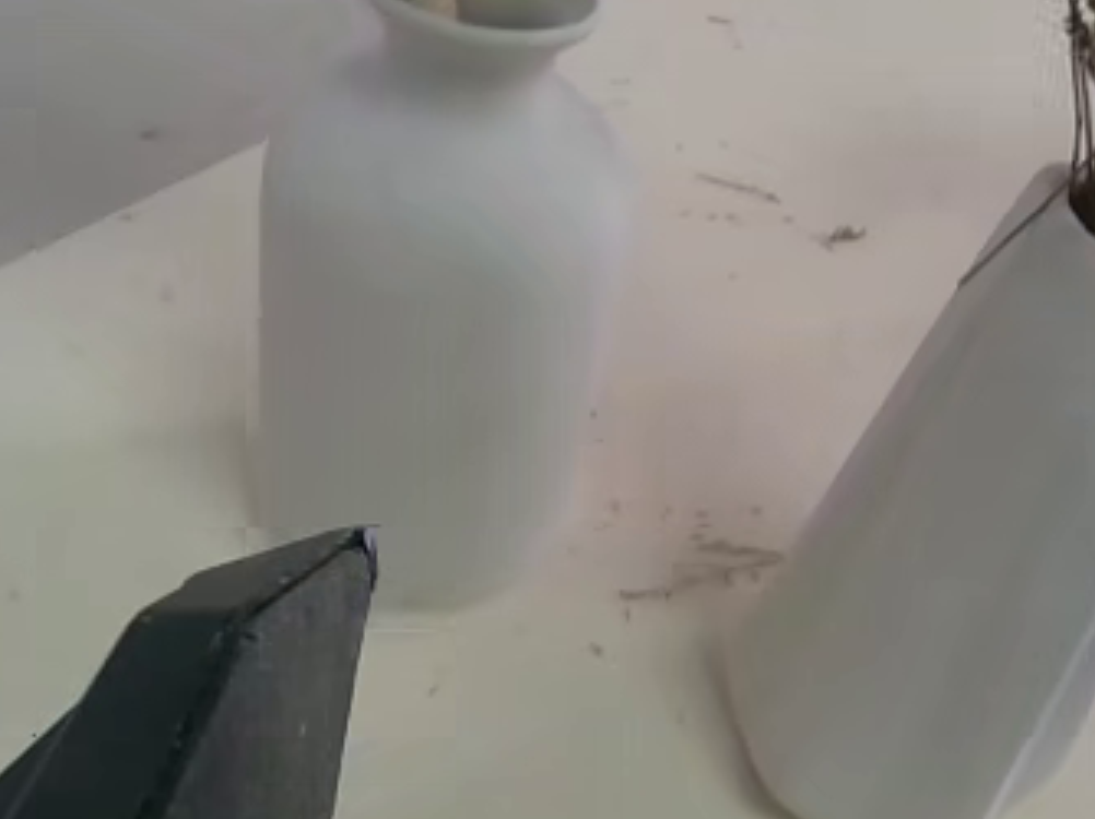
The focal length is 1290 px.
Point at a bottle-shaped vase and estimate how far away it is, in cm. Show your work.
Pixel: (437, 263)
Endpoints: (260, 262), (614, 278)
Size in pixels = sqrt((614 - 260)**2 + (278 - 262)**2) = 354 px
True size ~ 7.0 cm
Depth = focal length * true size / size in pixels = 1290 * 7.0 / 354 = 25.5 cm
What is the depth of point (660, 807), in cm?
27.8
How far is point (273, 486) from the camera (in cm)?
28.9
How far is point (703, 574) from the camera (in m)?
0.330
